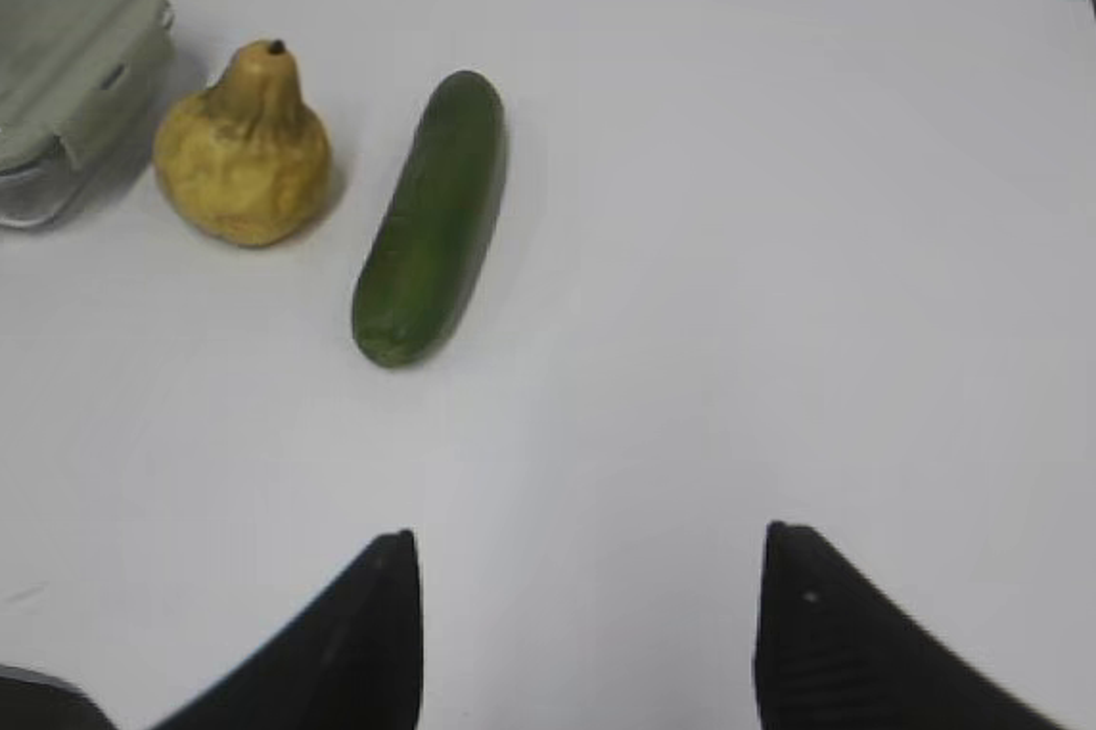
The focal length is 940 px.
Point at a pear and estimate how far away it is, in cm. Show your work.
Location: (244, 148)
Endpoints: (164, 192), (316, 116)
Size in pixels = sqrt((316 - 164)^2 + (192 - 116)^2) = 170 px
True size ≈ 7.1 cm
Distance from the camera = focal length * true size / size in pixels = 940 * 7.1 / 170 = 39.3 cm
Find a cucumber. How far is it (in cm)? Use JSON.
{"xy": [428, 213], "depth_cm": 40.0}
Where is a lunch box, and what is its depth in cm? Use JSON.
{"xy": [50, 87], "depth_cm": 38.9}
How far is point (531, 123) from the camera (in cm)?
50.0
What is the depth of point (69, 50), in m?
0.401
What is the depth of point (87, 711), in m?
0.309
